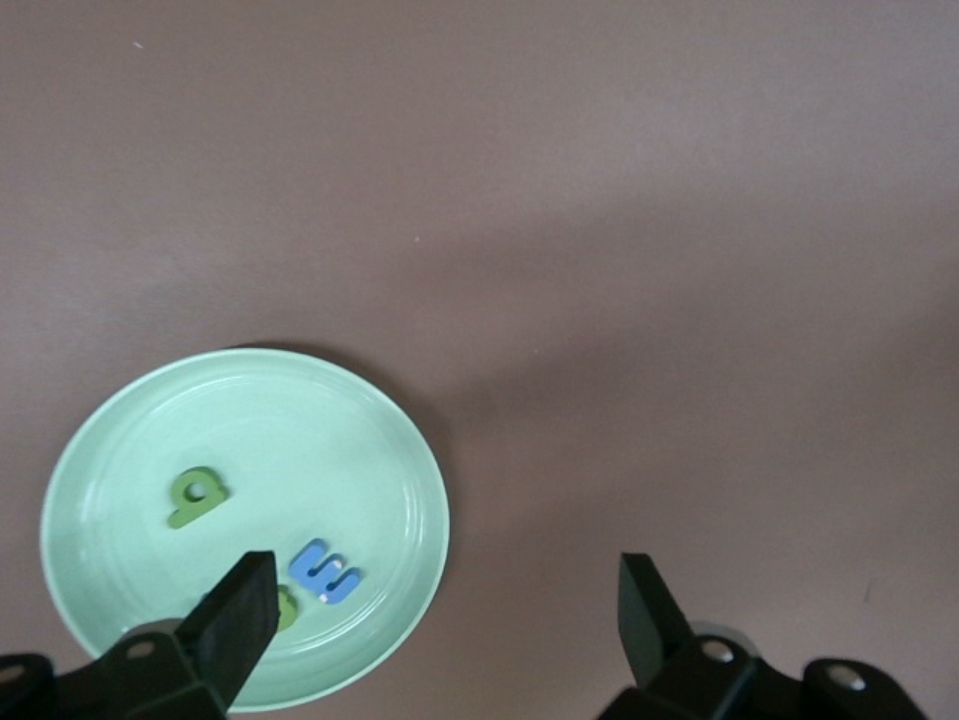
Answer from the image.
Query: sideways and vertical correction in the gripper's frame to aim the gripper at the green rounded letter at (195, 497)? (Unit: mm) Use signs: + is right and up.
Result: (-146, -21)
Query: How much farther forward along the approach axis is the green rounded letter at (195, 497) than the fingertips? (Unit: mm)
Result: 145
